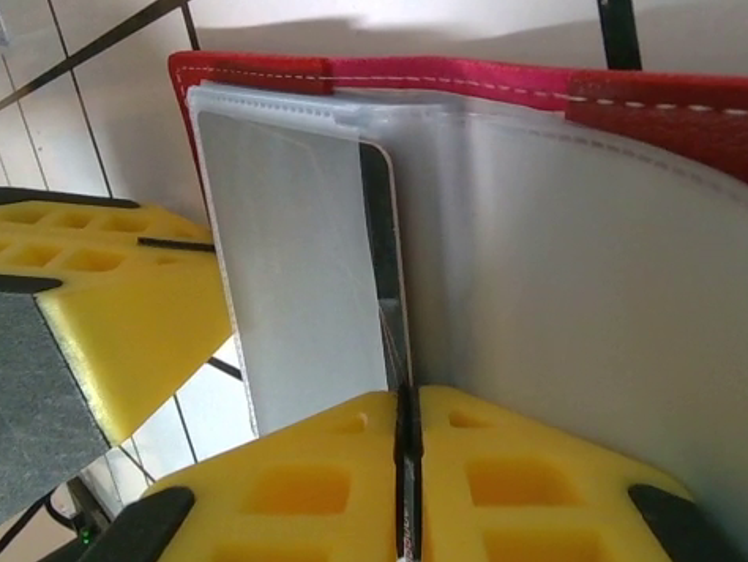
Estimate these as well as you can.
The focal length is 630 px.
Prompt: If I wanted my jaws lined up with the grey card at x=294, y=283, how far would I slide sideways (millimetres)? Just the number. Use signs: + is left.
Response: 20

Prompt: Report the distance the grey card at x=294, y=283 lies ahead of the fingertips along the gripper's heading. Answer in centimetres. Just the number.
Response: 2.3

